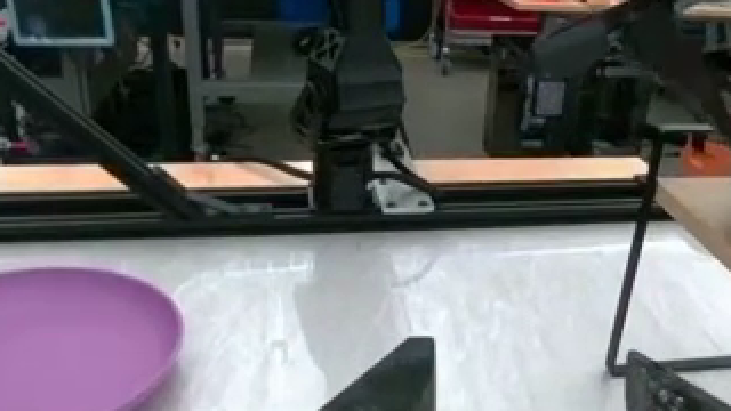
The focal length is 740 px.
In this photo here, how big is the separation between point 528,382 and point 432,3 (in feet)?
11.688

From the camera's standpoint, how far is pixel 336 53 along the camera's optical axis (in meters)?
0.616

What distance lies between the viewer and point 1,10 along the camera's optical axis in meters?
2.363

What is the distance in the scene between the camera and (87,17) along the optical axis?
7.790 ft

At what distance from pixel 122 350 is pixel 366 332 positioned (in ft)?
0.533

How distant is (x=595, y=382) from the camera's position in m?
0.480

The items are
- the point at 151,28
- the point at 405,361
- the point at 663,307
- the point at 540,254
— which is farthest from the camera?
the point at 151,28

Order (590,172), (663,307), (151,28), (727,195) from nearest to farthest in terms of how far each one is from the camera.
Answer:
(727,195)
(663,307)
(590,172)
(151,28)

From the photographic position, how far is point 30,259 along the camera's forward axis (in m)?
0.622

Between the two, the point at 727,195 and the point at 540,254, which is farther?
the point at 540,254

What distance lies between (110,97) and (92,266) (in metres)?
2.366

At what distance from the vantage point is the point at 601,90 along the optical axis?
280.5 centimetres

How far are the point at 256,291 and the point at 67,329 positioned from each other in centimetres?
13.5

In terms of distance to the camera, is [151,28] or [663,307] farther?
[151,28]

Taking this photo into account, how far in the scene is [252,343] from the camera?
52.0 cm

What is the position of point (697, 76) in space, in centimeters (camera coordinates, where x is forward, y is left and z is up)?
(34.7, -16.2, 6.3)

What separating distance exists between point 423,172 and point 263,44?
8.384 feet

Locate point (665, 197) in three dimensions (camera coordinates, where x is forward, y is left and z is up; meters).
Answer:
(0.414, -0.175, 0.005)

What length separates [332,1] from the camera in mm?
614

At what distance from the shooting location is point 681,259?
64.1 cm

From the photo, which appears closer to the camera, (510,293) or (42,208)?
(510,293)

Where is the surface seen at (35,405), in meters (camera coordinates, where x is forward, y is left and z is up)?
(0.452, 0.193, -0.118)

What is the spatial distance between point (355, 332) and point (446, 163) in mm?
336
